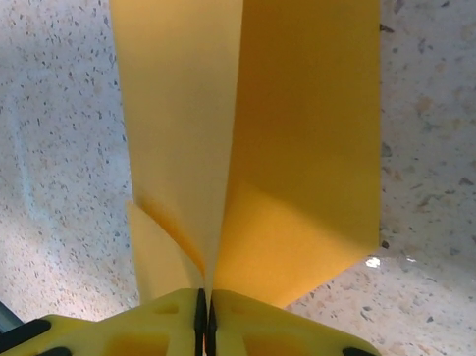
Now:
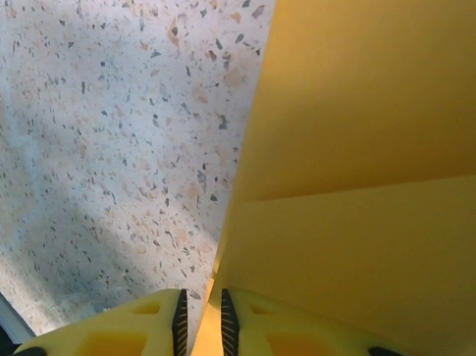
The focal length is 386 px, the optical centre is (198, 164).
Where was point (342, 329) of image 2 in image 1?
on the gripper
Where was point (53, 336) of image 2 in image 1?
on the gripper
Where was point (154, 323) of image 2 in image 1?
on the gripper
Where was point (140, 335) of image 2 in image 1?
on the gripper
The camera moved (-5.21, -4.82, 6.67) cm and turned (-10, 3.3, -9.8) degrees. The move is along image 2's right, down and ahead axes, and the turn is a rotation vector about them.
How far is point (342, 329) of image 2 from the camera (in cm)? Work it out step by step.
Same point in image 1: it moves with the camera, so can't triangulate
Estimated depth ≈ 6.8 cm
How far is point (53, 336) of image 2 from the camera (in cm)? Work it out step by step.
Same point in image 1: it moves with the camera, so can't triangulate
Estimated depth ≈ 6.6 cm
